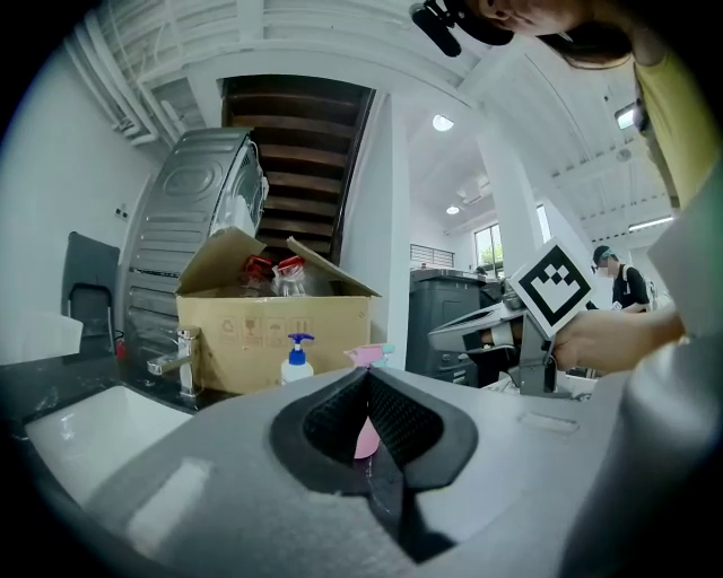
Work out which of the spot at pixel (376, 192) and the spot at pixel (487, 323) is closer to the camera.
spot at pixel (487, 323)
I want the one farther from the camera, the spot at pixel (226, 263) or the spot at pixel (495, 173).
spot at pixel (495, 173)
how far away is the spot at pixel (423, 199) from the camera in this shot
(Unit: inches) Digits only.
224.6
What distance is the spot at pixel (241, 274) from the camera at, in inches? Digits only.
25.7
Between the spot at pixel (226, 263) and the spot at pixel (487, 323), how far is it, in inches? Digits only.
28.1
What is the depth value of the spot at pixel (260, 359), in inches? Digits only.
13.9
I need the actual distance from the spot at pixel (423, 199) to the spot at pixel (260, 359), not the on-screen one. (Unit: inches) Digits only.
267.1
